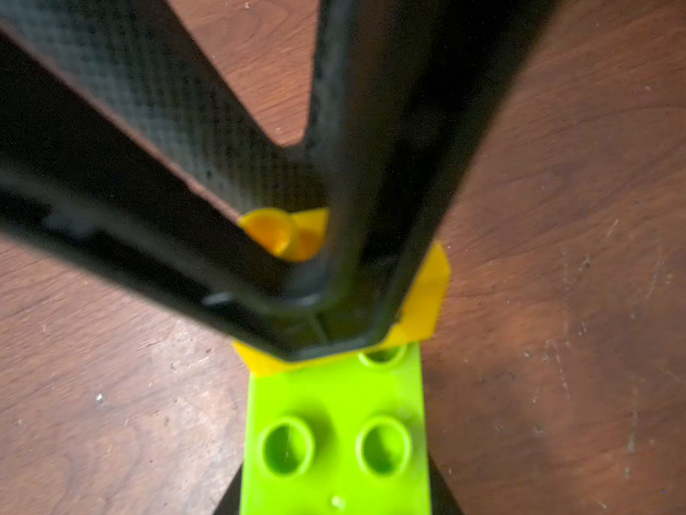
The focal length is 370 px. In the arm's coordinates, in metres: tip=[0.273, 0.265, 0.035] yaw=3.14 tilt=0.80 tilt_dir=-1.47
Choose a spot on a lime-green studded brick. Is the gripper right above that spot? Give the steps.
Lime-green studded brick: at (335, 510)
Where the gripper would land: (344, 460)
Error right in the image ≈ 0.002 m
Error up in the image ≈ -0.002 m
Image right, in the arm's axes = (cos(yaw), sin(yaw)) = (cos(3.14), sin(3.14)) = (-1.000, 0.002)
Image up, in the arm's axes = (-sin(yaw), cos(yaw)) = (-0.002, -1.000)
Move = error right · image right + error up · image up = 0.002 · (-1.000, 0.002) + (-0.002) · (-0.002, -1.000) = (-0.002, 0.002) m
Target = tip + move = (0.273, 0.265) + (-0.002, 0.002) = (0.271, 0.267) m
Distance to move = √((-0.002)² + 0.002²) = 0.003 m
Lined up (within 0.02 m)? 0.003 < 0.02, so yes
